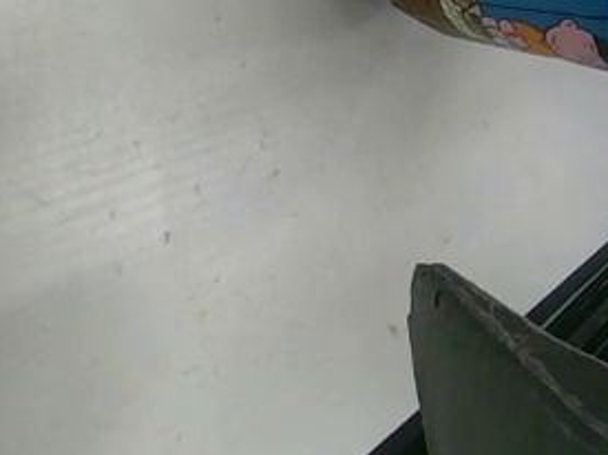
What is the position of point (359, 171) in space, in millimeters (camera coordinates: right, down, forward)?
(19, -20, 339)

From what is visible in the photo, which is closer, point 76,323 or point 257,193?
point 76,323

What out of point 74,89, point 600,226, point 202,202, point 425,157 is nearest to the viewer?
point 74,89

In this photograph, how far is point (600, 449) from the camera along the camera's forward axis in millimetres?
80

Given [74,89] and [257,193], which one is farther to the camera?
[257,193]

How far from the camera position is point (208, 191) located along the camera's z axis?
0.277 meters

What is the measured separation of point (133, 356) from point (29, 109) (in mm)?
73

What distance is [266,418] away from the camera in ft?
0.991

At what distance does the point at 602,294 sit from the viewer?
52.8 cm

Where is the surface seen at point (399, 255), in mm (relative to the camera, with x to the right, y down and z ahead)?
(34, 10, 361)

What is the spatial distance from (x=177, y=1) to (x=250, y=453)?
0.138 metres

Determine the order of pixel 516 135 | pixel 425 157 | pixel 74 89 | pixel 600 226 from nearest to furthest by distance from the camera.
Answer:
1. pixel 74 89
2. pixel 425 157
3. pixel 516 135
4. pixel 600 226

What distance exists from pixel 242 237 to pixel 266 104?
0.042 m

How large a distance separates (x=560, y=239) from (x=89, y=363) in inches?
11.80

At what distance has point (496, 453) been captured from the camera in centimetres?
10.5

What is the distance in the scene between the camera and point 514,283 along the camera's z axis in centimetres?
44.1

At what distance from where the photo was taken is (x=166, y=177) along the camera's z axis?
26.2cm

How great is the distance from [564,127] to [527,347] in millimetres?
393

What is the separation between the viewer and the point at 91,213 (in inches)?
9.49

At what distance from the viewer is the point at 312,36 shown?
313mm

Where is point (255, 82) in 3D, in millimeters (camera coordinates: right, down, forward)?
(-15, -44, 291)

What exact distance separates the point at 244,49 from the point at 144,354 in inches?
3.75

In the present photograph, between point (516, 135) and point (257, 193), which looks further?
point (516, 135)
